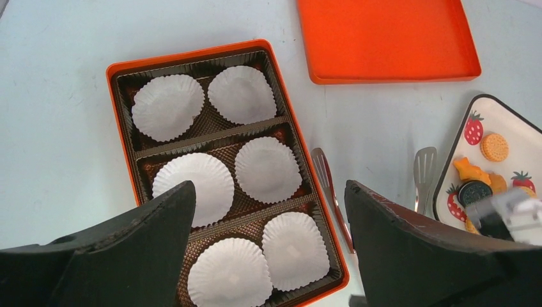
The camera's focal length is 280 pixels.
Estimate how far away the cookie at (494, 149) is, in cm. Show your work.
True size: about 4.7 cm
Edge pixels: (494, 133), (494, 161)
Apparent size = 161 - 133 = 28 px
Distance from the camera = focal length * true size / apparent size = 280 * 4.7 / 28 = 47.0 cm
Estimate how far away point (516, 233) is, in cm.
17.3
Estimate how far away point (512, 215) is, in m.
0.174
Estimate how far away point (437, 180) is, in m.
0.430
